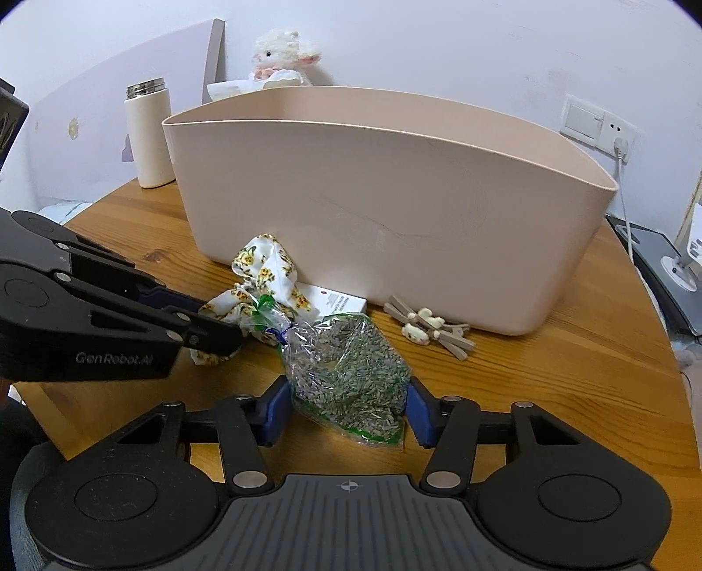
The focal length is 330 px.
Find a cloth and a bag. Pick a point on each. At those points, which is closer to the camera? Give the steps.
Cloth: at (267, 272), depth ≈ 17.9 cm
Bag: at (346, 369), depth ≈ 12.9 cm
Compare the depths: 12.9 < 17.9
Closer: bag
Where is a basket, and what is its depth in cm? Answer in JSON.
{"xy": [395, 220], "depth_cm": 15.6}
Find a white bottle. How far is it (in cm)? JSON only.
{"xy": [148, 136], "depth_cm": 32.4}
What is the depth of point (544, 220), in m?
0.13
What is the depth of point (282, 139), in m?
0.14
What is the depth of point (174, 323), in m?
0.13
